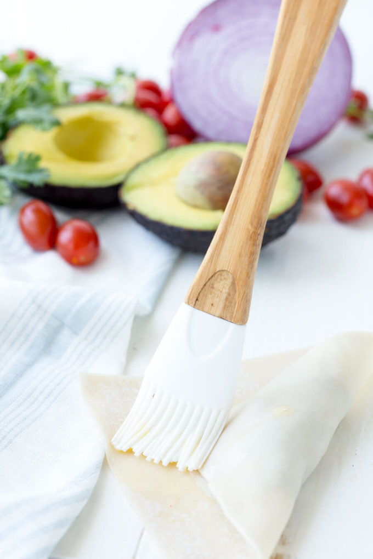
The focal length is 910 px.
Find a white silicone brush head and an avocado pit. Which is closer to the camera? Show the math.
White silicone brush head: pixel (185, 391), depth ≈ 36.4 cm
Avocado pit: pixel (208, 179), depth ≈ 47.0 cm
Comparison: 36.4 < 47.0
Closer to the camera: white silicone brush head
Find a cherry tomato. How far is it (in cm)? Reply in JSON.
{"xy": [38, 225], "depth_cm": 48.9}
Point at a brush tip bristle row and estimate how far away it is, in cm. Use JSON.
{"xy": [170, 429], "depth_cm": 36.5}
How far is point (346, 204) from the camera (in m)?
0.524
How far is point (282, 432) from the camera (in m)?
0.363
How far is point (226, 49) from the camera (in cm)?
57.3
